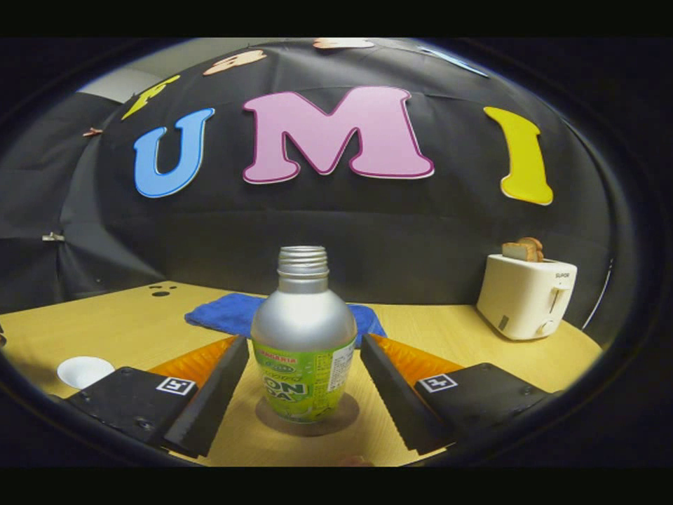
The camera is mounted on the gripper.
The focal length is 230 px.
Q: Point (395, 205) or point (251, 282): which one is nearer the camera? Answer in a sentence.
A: Point (395, 205) is the nearer one.
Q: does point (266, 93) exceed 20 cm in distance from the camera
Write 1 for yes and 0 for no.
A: 1
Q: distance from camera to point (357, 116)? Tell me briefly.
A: Approximately 37.7 cm.
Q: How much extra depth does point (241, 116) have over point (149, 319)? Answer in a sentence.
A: That's about 8.3 cm.
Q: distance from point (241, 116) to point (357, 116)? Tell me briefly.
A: Roughly 27.1 cm.
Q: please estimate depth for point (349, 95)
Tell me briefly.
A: 36.3 cm or so.
